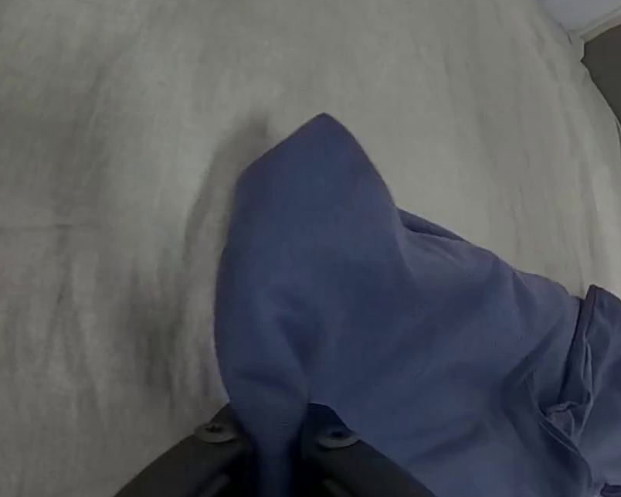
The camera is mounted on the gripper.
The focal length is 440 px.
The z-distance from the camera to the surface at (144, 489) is seven centimetres.
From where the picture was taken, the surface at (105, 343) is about ten centimetres away.
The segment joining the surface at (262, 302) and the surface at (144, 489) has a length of six centimetres.
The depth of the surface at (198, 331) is eleven centimetres.
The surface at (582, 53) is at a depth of one hundred four centimetres.
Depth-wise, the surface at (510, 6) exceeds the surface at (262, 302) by forty-two centimetres.
